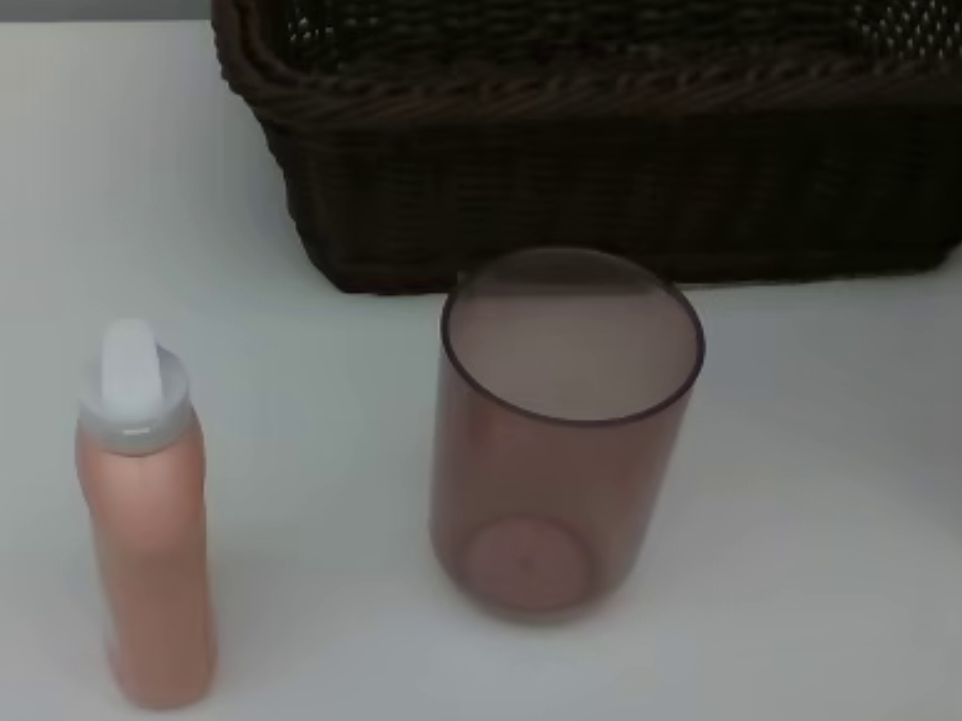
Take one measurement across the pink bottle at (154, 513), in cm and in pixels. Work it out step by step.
Real span ~ 2.9 cm
Edges: (91, 520), (205, 508)
Apparent span = sqrt((205 - 91)**2 + (520 - 508)**2) = 115 px
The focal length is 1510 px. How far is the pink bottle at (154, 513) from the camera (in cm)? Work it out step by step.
Distance = focal length * real span / apparent span = 1510 * 2.9 / 115 = 38.1 cm
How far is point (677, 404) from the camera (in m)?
0.384
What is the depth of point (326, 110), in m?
0.467
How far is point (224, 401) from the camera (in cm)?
52.2
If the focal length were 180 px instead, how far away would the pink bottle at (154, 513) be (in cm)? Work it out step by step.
Distance = focal length * real span / apparent span = 180 * 2.9 / 115 = 4.5 cm
